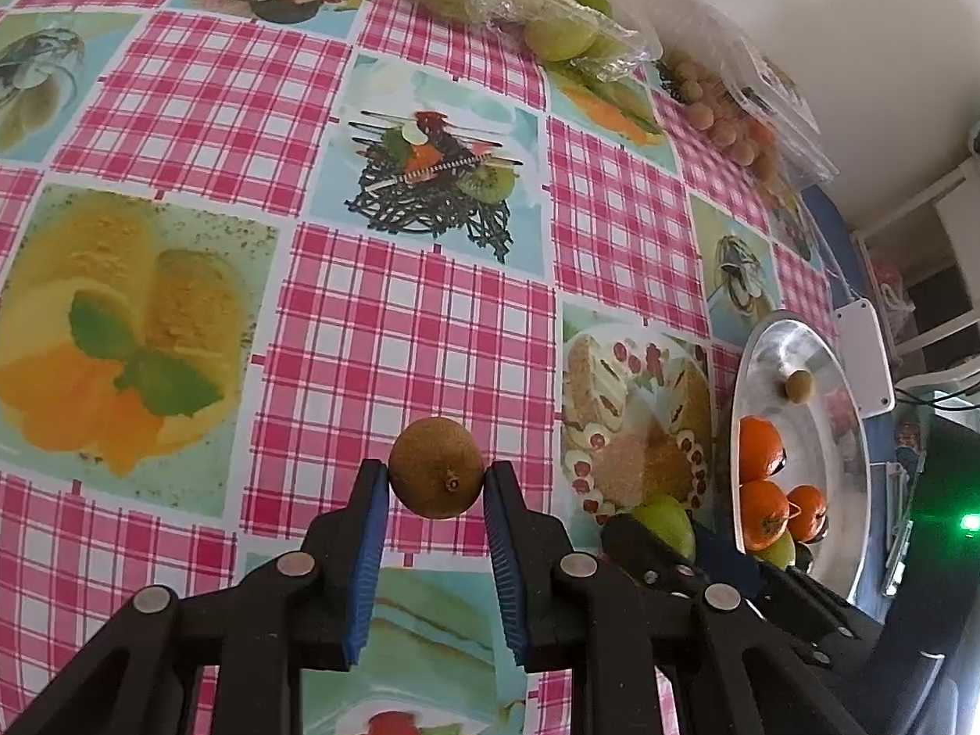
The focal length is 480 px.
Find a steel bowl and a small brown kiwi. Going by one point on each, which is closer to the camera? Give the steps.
Steel bowl: pixel (823, 436), depth ≈ 28.3 cm
Small brown kiwi: pixel (437, 464), depth ≈ 11.3 cm
Comparison: 11.3 < 28.3
Answer: small brown kiwi
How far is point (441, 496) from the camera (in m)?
0.112
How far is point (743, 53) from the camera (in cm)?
29.1
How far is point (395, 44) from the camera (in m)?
0.238
